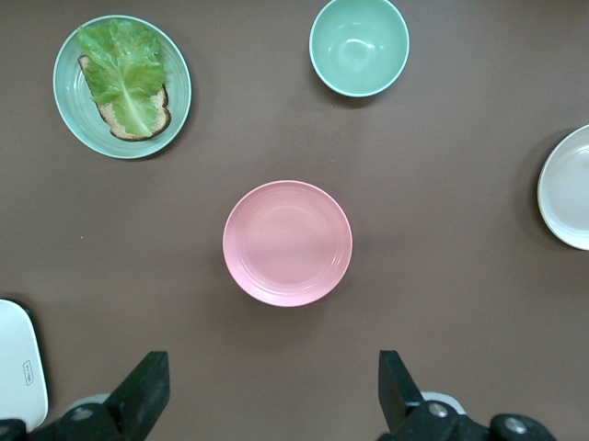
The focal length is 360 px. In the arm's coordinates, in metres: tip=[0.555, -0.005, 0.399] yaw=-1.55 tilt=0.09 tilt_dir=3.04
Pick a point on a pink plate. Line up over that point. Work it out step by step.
Pink plate: pixel (287, 236)
Going straight down, the gripper lands at: (293, 219)
Gap right in the picture ≈ -0.010 m
Gap up in the picture ≈ -0.028 m
Picture right, in the arm's axes = (cos(yaw), sin(yaw)) = (cos(-1.55), sin(-1.55)) = (0.021, -1.000)
Picture up, in the arm's axes = (-sin(yaw), cos(yaw)) = (1.000, 0.021)
Move = gap right · picture right + gap up · picture up = -0.010 · (0.021, -1.000) + (-0.028) · (1.000, 0.021) = (-0.028, 0.009) m
Goal = tip + move = (0.555, -0.005) + (-0.028, 0.009) = (0.527, 0.004) m
Distance to move = √((-0.028)² + 0.009²) = 0.029 m
Lined up to begin with (within 0.02 m)? 0.029 ≥ 0.02, so no
